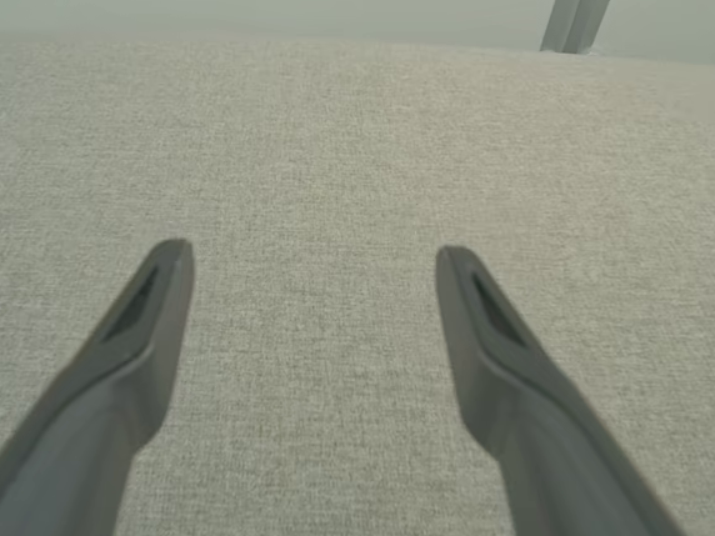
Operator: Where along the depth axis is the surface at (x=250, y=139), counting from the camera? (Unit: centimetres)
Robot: 30.4 centimetres
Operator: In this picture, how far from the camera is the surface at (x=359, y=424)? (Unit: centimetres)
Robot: 20.1 centimetres
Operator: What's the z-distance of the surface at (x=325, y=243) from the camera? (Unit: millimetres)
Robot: 255 millimetres
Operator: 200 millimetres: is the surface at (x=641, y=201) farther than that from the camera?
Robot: Yes
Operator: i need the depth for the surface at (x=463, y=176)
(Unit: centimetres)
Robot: 29.9 centimetres
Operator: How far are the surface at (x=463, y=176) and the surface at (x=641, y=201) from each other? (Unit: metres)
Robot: 0.083 metres
